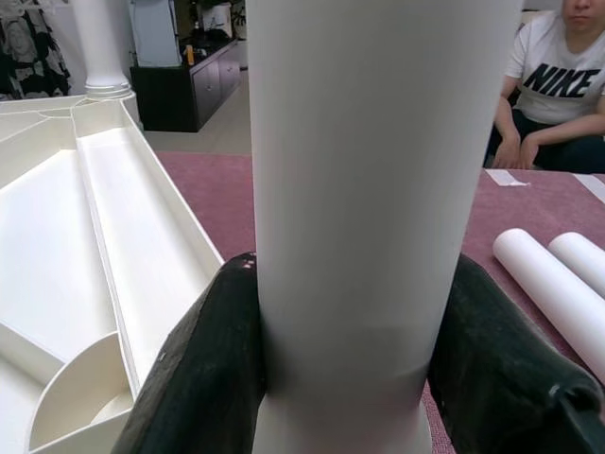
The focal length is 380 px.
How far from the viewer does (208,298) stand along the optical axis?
69 millimetres

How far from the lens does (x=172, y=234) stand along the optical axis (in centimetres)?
24.1

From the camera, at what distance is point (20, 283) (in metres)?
0.21

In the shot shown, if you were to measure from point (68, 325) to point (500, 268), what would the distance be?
26.5 centimetres

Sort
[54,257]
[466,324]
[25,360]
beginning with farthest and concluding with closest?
[54,257] > [25,360] > [466,324]

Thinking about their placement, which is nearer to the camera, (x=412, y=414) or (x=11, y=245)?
(x=412, y=414)

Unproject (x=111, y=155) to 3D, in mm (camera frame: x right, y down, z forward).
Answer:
(-173, -61, 342)

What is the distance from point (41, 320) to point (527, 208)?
37.1cm

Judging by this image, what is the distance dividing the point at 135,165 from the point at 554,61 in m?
1.21

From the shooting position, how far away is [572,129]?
1.07 m

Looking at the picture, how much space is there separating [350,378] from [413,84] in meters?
0.05

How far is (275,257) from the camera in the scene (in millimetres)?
62

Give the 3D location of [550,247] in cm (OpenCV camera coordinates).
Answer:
(17.6, 1.7, 26.8)

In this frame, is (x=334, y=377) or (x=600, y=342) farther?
(x=600, y=342)

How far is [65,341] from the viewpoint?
0.17m

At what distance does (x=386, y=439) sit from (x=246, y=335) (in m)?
0.04

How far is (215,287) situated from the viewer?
0.237ft

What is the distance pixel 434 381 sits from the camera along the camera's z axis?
0.231 ft

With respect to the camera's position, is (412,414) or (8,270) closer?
(412,414)

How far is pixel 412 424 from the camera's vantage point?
0.08 meters

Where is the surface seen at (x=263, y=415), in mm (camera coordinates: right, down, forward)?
(-8, 41, 81)

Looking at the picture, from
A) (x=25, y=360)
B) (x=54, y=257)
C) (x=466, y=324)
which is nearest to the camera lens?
(x=466, y=324)

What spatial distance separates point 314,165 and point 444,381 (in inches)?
1.77
